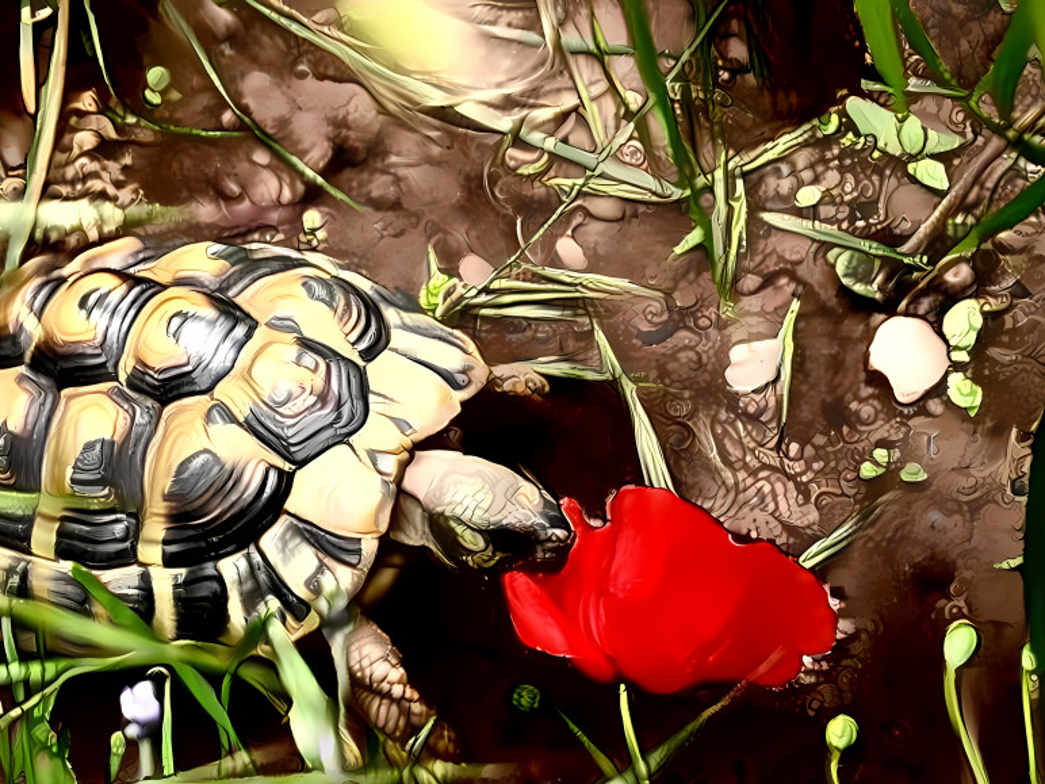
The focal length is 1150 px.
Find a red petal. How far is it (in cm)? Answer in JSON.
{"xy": [673, 599], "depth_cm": 21.9}
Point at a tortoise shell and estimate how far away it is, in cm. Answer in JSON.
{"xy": [179, 435], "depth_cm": 27.6}
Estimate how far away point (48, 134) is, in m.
0.301
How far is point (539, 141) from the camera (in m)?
0.305
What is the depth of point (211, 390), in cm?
28.0
